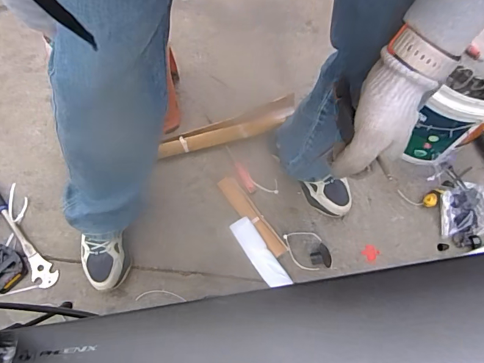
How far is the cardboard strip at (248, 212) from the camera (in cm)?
94.4
